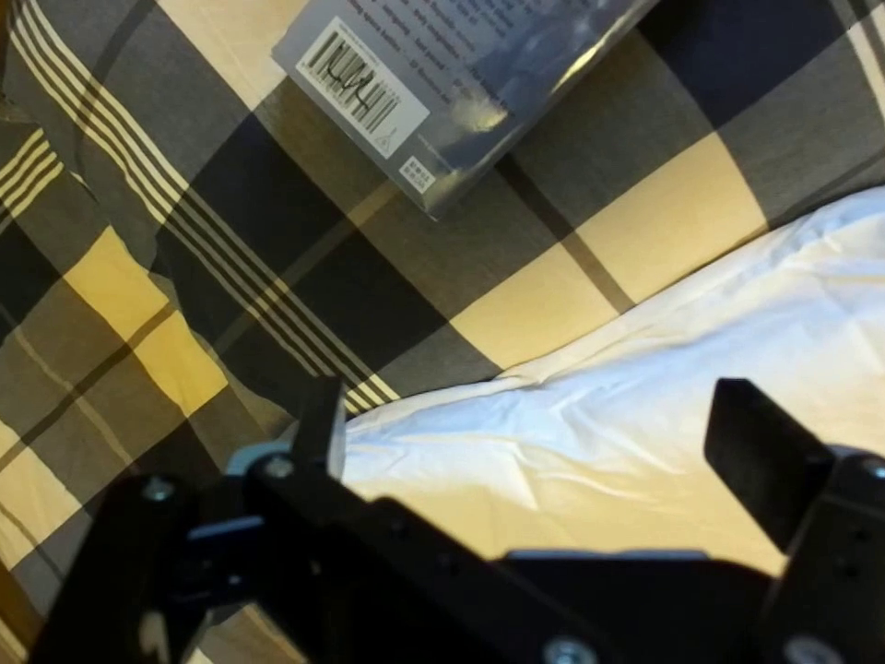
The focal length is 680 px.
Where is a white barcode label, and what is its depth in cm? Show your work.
Position in the image: (342, 67)
Edges: (315, 41), (410, 135)
Apparent span = √((410 - 315)² + (135 - 41)²) = 134 px
True span ≈ 5.8 cm
Depth = focal length · true span / apparent span = 680 · 5.8 / 134 = 29.4 cm
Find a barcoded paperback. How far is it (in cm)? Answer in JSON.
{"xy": [432, 75], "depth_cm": 29.3}
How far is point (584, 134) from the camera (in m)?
0.311
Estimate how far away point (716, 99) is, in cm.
29.5
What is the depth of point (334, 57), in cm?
29.7
